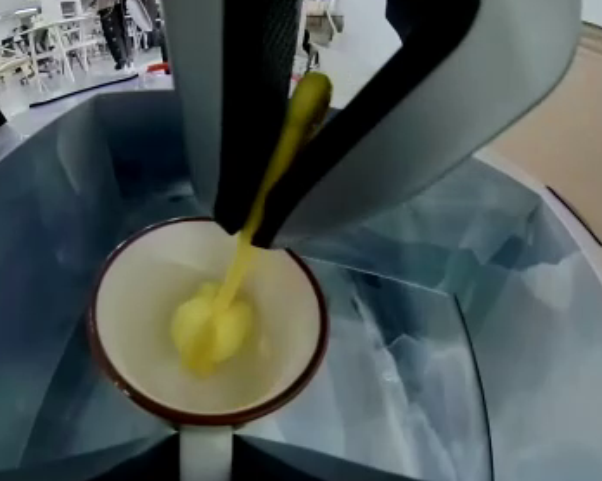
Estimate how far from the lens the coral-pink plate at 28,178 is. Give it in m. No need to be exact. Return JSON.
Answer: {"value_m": null}
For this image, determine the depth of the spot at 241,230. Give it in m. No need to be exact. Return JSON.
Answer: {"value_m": 0.09}
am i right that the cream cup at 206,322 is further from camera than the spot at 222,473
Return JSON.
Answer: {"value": true}
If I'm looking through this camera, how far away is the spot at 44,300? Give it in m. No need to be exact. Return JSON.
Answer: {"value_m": 0.10}
